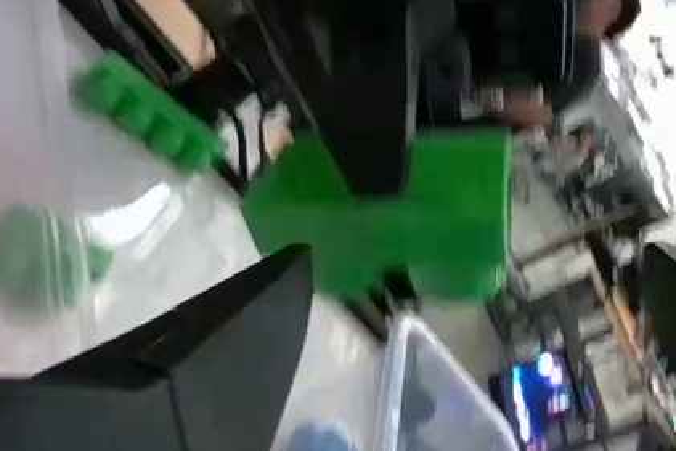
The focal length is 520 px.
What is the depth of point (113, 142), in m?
0.427
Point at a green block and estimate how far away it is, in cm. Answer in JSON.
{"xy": [432, 233], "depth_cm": 12.1}
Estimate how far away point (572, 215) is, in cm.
433.3
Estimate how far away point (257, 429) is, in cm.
8.2
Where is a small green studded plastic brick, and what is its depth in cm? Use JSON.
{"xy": [119, 93], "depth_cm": 43.1}
